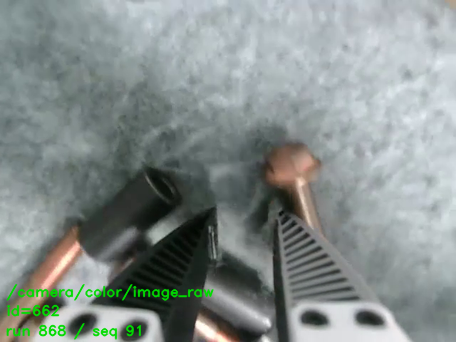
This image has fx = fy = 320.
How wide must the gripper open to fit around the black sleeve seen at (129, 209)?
15 millimeters
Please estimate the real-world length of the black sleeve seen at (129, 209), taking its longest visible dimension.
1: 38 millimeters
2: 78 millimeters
1: 38 millimeters
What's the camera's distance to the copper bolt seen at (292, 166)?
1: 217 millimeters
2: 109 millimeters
2: 109 millimeters
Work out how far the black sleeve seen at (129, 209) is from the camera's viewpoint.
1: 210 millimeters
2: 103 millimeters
2: 103 millimeters
